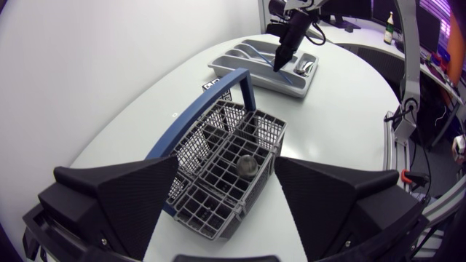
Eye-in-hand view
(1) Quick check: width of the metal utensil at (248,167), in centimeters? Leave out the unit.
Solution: 2.9
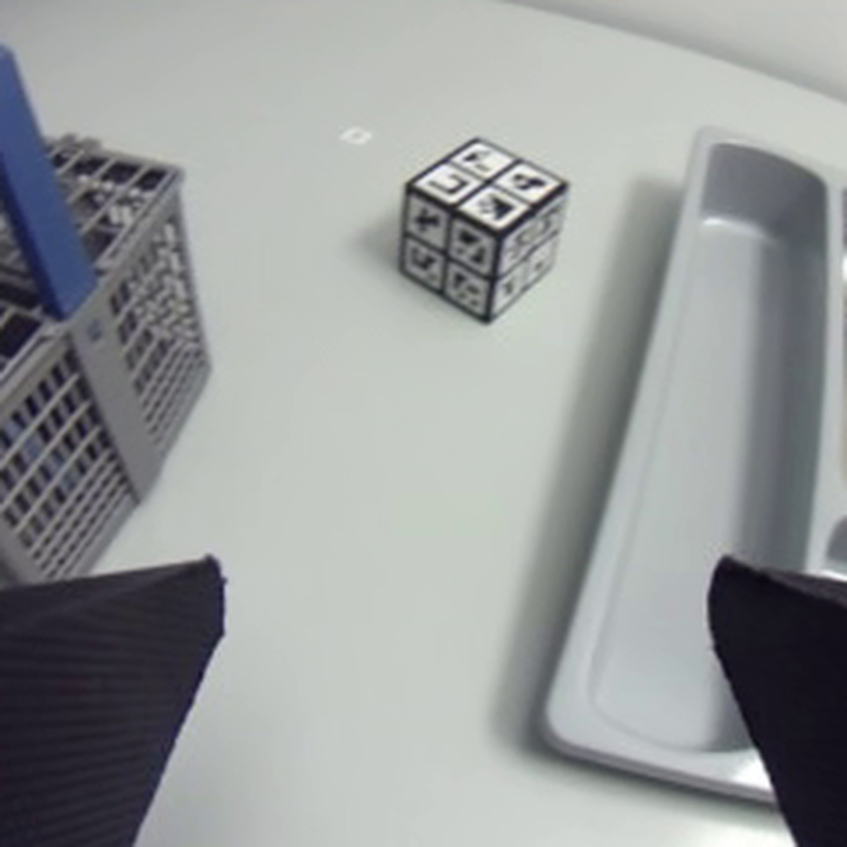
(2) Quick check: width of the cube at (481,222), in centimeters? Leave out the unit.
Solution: 8.7
